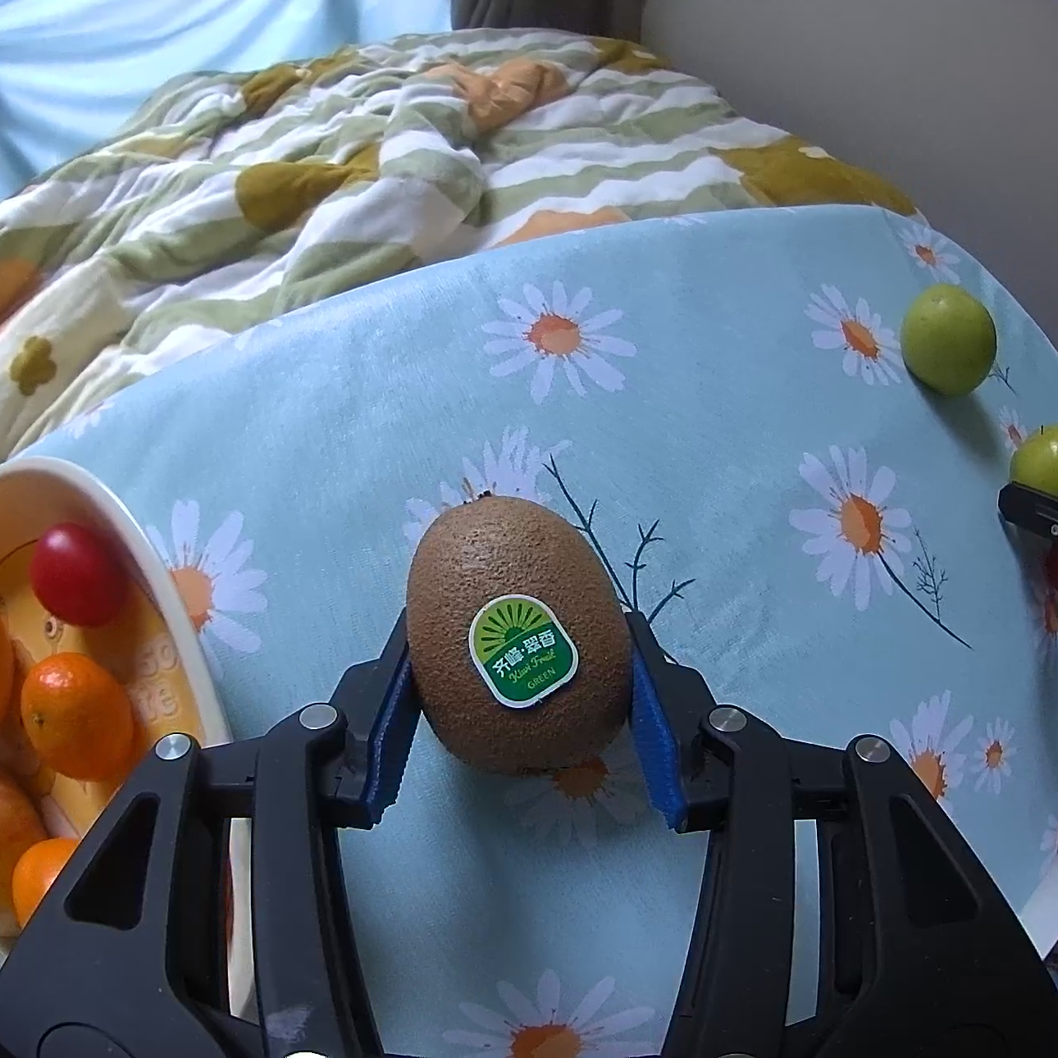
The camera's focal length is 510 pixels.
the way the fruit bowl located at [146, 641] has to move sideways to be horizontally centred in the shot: right.
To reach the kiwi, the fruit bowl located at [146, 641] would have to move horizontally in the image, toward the right.
